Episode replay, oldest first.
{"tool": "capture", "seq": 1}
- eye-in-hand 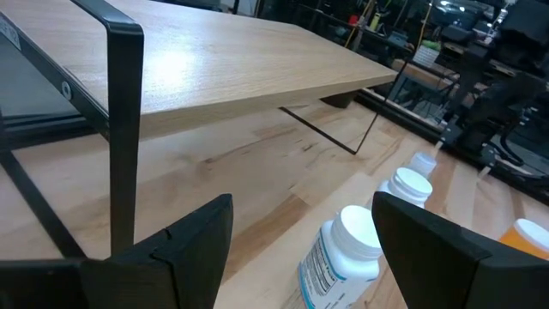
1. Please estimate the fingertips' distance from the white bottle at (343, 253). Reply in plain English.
The Euclidean distance from the gripper fingertips to the white bottle at (343, 253) is 103 mm.
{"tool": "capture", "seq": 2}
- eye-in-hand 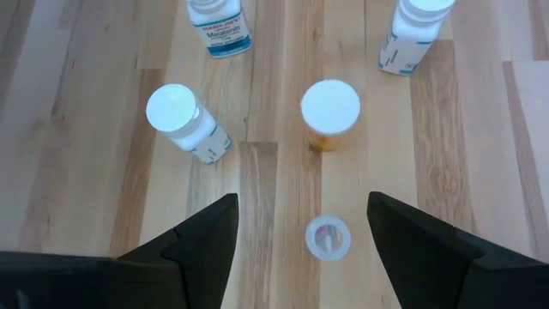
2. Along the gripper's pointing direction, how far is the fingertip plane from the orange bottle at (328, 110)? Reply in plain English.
The axial distance from the jaws to the orange bottle at (328, 110) is 117 mm.
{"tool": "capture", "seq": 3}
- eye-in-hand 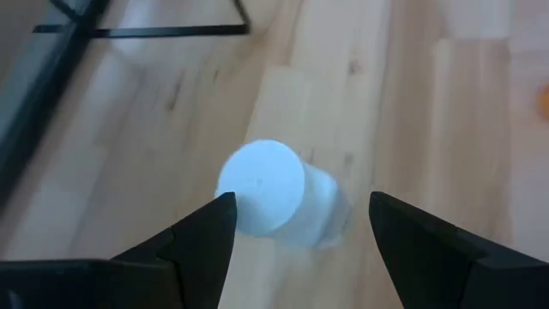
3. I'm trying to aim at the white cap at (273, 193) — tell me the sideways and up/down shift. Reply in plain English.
The horizontal and vertical correction to target the white cap at (273, 193) is 12 mm to the left and 5 mm up.
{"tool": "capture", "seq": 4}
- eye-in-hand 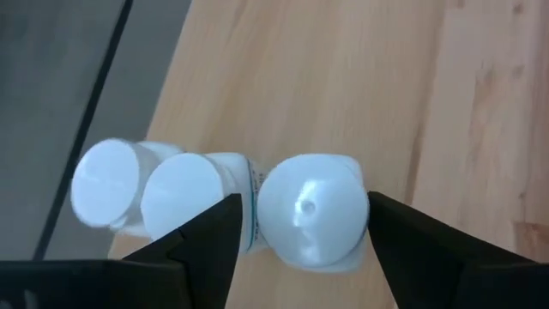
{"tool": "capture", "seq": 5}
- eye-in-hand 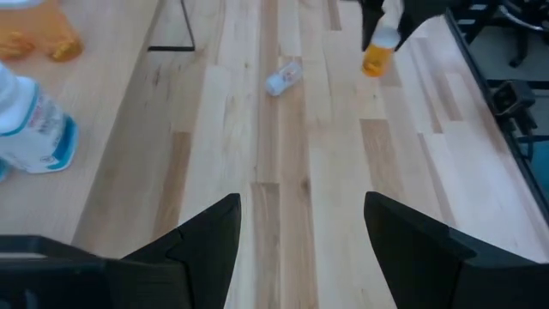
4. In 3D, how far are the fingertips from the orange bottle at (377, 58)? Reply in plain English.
The Euclidean distance from the gripper fingertips to the orange bottle at (377, 58) is 427 mm.
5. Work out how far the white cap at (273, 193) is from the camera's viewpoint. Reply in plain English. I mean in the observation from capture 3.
The range from the camera to the white cap at (273, 193) is 108 mm.
